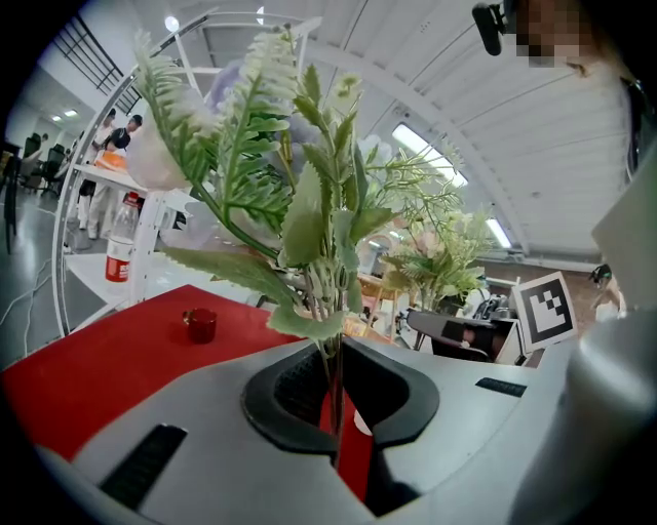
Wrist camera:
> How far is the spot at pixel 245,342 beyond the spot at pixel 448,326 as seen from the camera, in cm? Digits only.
15.1
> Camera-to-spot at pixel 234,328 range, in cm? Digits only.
31.9
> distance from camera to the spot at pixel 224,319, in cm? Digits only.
33.5
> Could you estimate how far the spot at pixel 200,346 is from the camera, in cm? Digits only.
21.5
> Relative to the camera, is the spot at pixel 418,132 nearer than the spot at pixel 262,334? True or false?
false
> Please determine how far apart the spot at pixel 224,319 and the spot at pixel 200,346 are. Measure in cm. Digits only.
12.3
